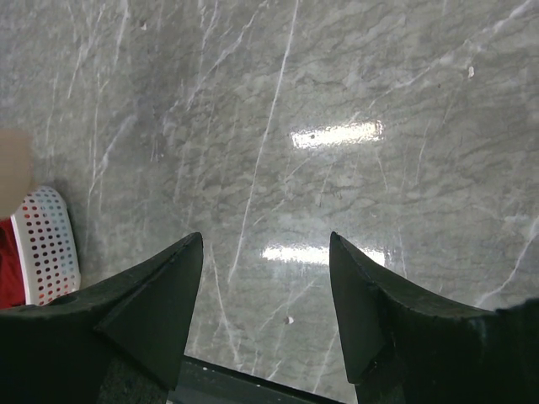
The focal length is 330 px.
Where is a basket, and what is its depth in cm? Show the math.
Position in the image: (42, 226)
Endpoints: (18, 249), (73, 239)
Size in pixels = sqrt((73 - 18)**2 + (249 - 239)**2) = 56 px
True size ~ 7.8 cm
Distance from the camera = focal length * true size / size in pixels = 330 * 7.8 / 56 = 46.0 cm
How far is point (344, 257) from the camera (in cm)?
11.3
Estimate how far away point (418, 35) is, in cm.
24.8
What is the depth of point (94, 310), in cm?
6.6
